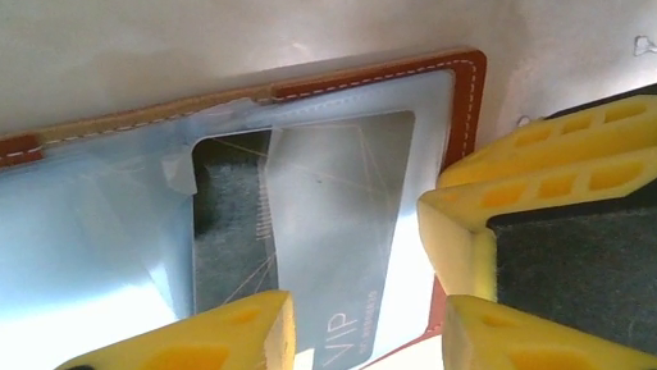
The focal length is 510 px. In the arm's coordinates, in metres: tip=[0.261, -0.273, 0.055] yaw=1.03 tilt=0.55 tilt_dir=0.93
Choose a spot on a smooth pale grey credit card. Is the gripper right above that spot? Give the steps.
Smooth pale grey credit card: at (299, 202)
Going straight down, the gripper lands at: (295, 219)
Error right in the image ~ 0.001 m
Error up in the image ~ 0.004 m
Image right, in the arm's axes = (cos(yaw), sin(yaw)) = (cos(1.03), sin(1.03)) = (0.515, 0.857)
Image up, in the arm's axes = (-sin(yaw), cos(yaw)) = (-0.857, 0.515)
Move = error right * image right + error up * image up = 0.001 * (0.515, 0.857) + 0.004 * (-0.857, 0.515) = (-0.003, 0.003) m
New position = tip + move = (0.261, -0.273) + (-0.003, 0.003) = (0.258, -0.270) m
Distance to move = sqrt((-0.003)**2 + 0.003**2) = 0.004 m
Lined up (within 0.02 m)? 0.004 < 0.02, so yes
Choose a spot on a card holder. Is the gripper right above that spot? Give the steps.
Card holder: at (105, 231)
Going straight down, the gripper lands at: (295, 219)
Error right in the image ~ -0.039 m
Error up in the image ~ 0.010 m (measured in the arm's xy plane; from this camera angle, the point appears below the landing spot)
Image right, in the arm's axes = (cos(yaw), sin(yaw)) = (cos(1.03), sin(1.03)) = (0.515, 0.857)
Image up, in the arm's axes = (-sin(yaw), cos(yaw)) = (-0.857, 0.515)
Move = error right * image right + error up * image up = -0.039 * (0.515, 0.857) + 0.010 * (-0.857, 0.515) = (-0.029, -0.028) m
New position = tip + move = (0.261, -0.273) + (-0.029, -0.028) = (0.232, -0.301) m
Distance to move = sqrt((-0.029)**2 + (-0.028)**2) = 0.040 m
Lined up (within 0.02 m)? 0.040 >= 0.02, so no
